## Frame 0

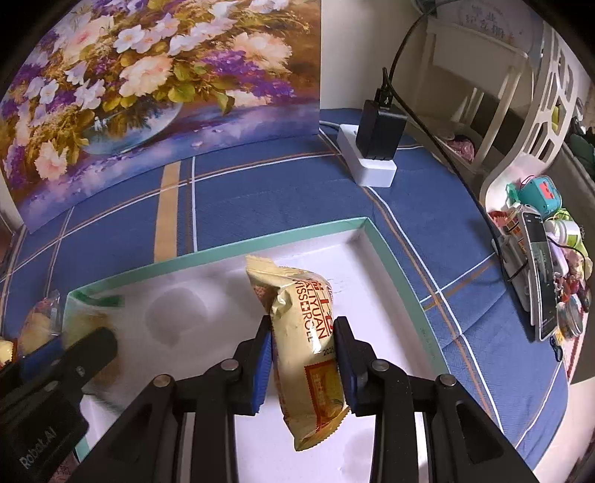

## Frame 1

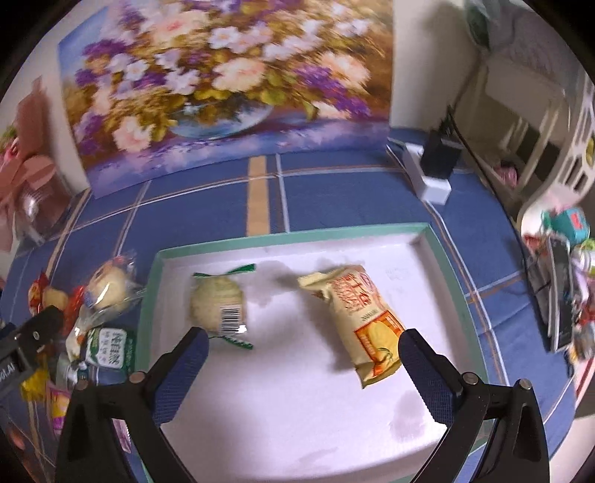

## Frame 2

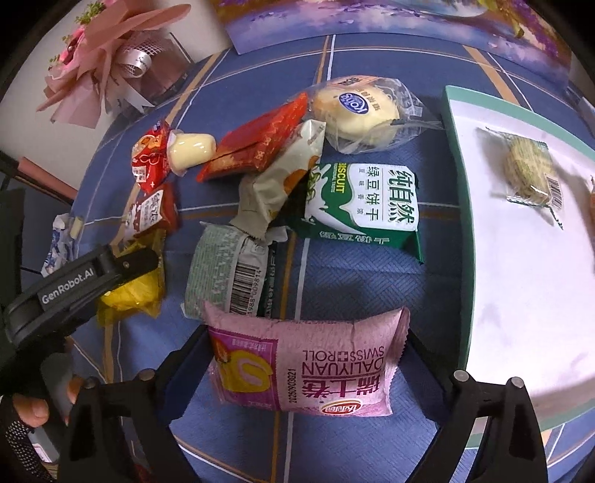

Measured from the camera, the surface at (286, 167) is 115 millimetres away.
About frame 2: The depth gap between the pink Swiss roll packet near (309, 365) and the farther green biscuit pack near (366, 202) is 25 millimetres.
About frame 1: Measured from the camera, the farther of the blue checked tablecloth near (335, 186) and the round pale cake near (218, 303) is the blue checked tablecloth.
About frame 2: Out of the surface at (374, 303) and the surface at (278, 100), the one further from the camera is the surface at (278, 100).
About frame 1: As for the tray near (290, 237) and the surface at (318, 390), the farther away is the tray near (290, 237).
